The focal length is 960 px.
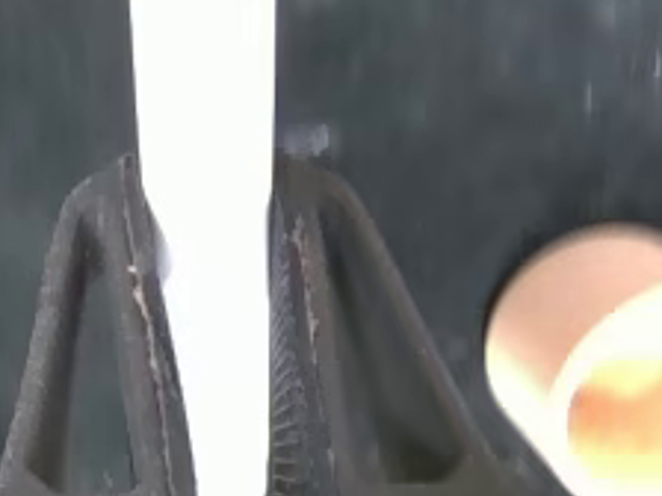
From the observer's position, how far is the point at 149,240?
0.100 meters

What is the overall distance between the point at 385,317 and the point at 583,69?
15.3cm

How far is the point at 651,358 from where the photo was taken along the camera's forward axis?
9.53 inches

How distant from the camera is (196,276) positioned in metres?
0.105

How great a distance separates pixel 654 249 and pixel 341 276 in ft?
0.508

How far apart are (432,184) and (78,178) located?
82 mm

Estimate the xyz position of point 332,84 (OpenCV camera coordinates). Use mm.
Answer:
(0, -36, 214)

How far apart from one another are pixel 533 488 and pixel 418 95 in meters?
0.119

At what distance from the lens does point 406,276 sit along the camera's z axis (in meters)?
0.239

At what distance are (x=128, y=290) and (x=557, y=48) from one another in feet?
0.519

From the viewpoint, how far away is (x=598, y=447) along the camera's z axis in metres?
0.236

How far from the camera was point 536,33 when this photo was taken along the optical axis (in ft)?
0.734

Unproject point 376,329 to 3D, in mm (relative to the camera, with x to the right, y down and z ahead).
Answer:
(4, 8, 94)

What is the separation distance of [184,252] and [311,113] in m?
0.116

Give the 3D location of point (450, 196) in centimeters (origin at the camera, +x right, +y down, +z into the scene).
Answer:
(2.6, -1.2, 23.3)

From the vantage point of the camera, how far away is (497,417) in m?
0.263

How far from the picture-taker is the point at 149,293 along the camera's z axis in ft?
0.305

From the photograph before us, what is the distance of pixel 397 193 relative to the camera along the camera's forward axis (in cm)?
22.9
